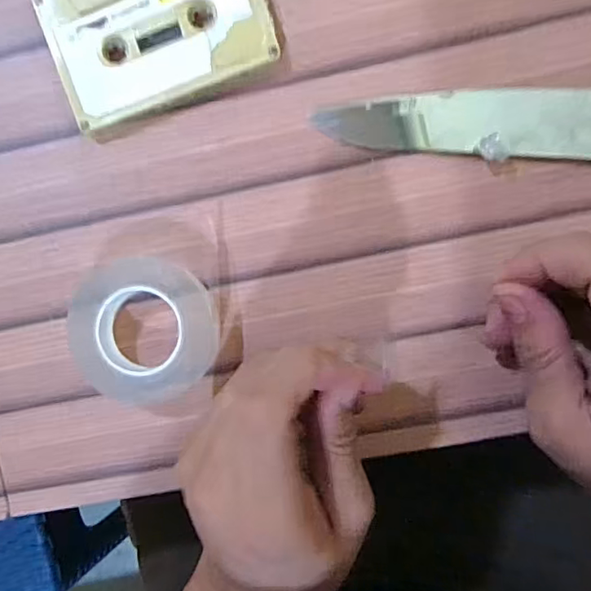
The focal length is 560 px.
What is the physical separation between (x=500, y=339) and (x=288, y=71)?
15.6 cm

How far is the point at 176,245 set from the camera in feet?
0.91

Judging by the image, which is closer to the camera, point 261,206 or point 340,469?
point 340,469

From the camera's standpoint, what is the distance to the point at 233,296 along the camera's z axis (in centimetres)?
27.7

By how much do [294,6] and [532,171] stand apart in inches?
5.27

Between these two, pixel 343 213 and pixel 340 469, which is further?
pixel 343 213

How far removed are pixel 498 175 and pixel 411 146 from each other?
0.04m

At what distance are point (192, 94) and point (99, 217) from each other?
74 millimetres

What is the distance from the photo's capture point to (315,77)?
0.28 metres

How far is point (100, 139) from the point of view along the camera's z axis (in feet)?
0.90

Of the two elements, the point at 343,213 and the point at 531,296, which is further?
the point at 343,213

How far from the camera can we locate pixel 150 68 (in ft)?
0.89

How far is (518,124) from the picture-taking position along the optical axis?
0.892ft

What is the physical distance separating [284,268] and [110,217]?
0.296 feet

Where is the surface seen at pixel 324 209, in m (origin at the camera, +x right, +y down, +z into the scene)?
(0.013, -0.040, 0.277)

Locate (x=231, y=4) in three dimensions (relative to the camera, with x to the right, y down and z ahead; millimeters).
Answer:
(-29, -129, 266)

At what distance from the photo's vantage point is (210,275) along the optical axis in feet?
0.91

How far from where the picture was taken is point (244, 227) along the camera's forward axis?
27.8 centimetres

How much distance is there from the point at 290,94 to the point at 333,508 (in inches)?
7.38

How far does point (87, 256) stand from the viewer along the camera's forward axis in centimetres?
28.2

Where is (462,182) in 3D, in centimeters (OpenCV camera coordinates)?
(7.7, -5.1, 27.4)
